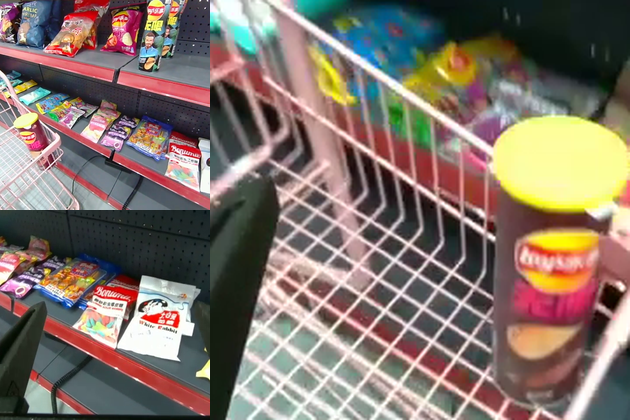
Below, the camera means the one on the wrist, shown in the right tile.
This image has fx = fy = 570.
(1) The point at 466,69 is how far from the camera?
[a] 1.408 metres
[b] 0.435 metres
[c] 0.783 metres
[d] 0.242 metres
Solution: c
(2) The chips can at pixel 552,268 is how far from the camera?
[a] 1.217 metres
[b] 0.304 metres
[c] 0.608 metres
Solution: b
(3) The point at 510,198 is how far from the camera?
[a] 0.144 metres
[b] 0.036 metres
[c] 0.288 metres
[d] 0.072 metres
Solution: c
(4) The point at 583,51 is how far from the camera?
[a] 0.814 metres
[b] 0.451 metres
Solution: a
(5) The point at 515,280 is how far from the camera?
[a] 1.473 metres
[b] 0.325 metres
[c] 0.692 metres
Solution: b
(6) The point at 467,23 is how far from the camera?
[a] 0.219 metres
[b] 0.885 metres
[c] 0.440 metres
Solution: b
